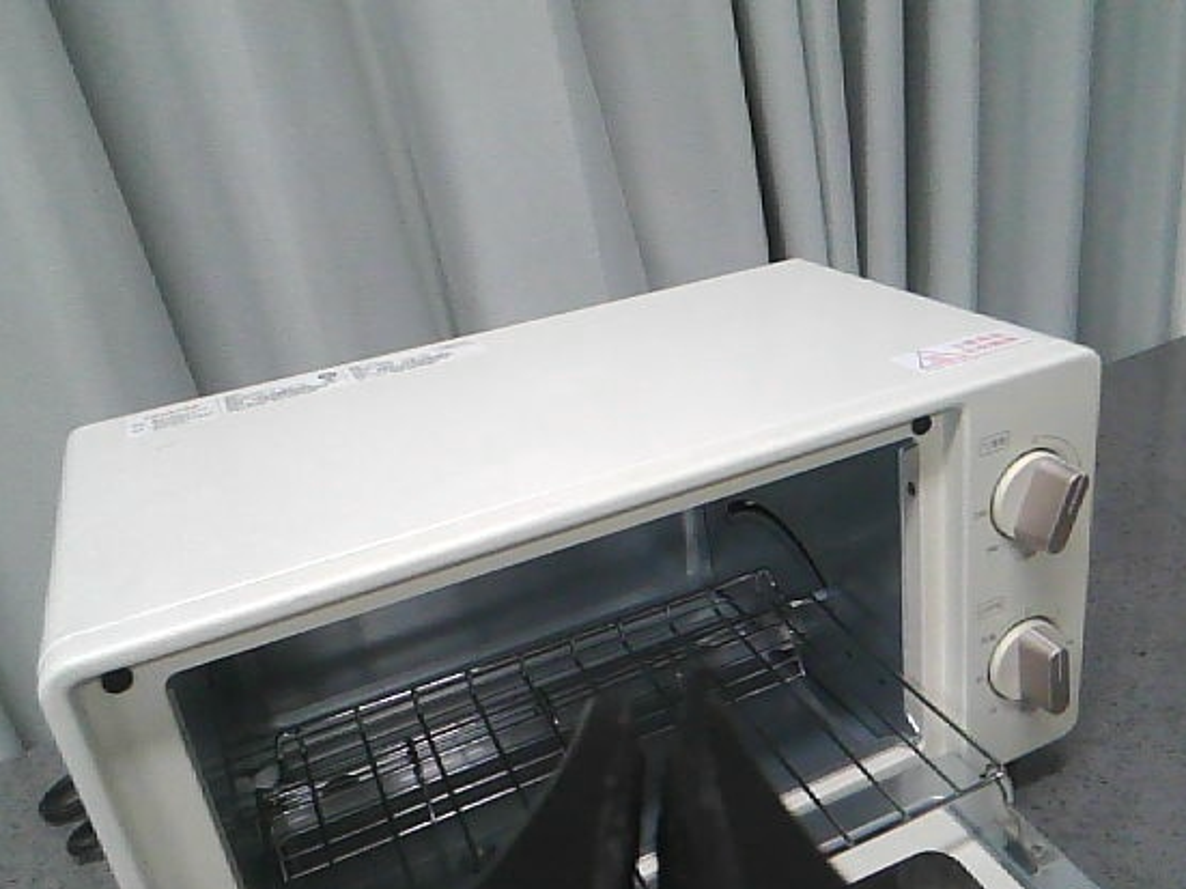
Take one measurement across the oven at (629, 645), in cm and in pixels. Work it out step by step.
Physical size ≈ 35.6 cm
Opposite edges: (44, 645), (1081, 645)
Size in pixels = 1081 − 44 = 1037 px
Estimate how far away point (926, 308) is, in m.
0.44
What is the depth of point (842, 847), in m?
0.39
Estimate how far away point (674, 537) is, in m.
0.56
